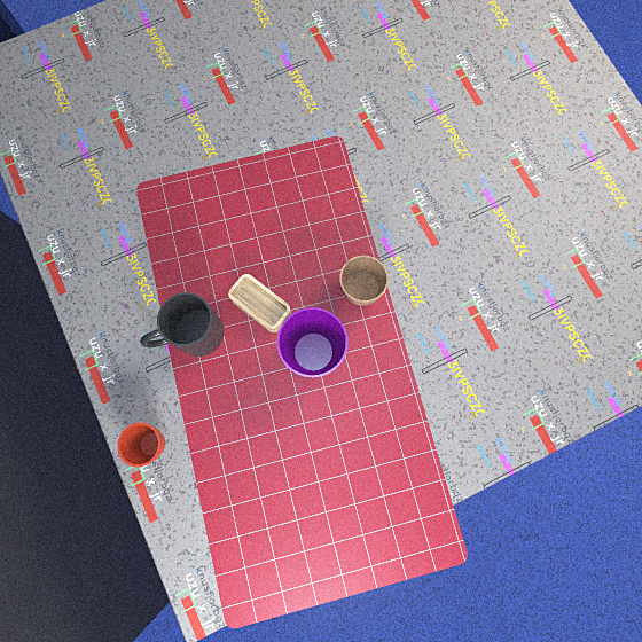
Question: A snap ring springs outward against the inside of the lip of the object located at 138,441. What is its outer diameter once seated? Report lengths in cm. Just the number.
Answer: 5.0

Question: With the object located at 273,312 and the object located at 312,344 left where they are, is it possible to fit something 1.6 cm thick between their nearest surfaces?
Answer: Yes.

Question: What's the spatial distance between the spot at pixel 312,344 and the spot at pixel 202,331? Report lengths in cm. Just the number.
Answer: 16.4

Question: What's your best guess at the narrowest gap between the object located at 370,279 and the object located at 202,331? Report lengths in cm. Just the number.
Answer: 18.0

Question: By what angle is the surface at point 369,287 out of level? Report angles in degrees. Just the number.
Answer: 0

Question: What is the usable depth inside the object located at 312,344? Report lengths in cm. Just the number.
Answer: 8.5

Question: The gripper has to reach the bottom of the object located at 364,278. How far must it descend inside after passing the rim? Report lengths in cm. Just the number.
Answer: 4.8

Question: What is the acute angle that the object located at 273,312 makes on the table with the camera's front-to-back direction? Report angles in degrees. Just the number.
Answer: 51

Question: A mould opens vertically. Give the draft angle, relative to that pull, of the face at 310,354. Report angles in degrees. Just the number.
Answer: 90

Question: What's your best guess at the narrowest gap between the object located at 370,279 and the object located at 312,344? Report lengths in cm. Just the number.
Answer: 4.7

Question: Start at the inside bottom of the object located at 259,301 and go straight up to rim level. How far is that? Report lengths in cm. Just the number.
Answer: 2.4

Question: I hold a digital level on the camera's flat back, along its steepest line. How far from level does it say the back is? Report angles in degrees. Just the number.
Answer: 12

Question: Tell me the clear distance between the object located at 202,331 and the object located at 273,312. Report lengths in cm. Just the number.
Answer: 2.9

